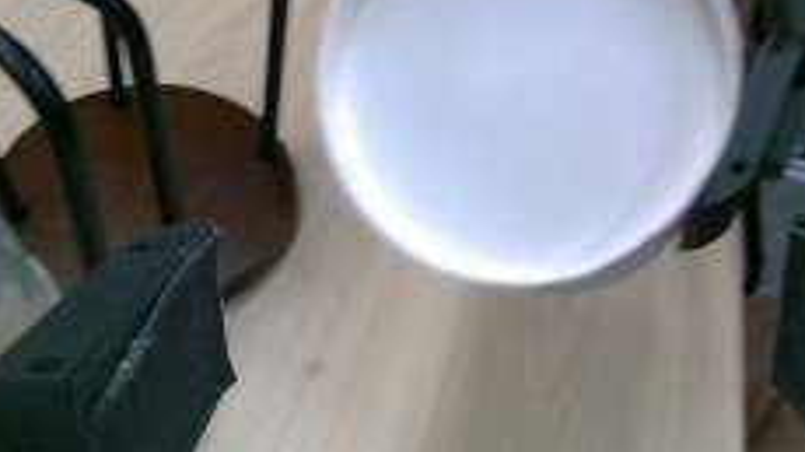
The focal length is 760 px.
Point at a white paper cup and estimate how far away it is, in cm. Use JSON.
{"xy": [533, 47], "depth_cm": 9.9}
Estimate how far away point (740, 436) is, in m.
0.267
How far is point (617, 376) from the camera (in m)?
0.274
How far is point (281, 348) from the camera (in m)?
0.258
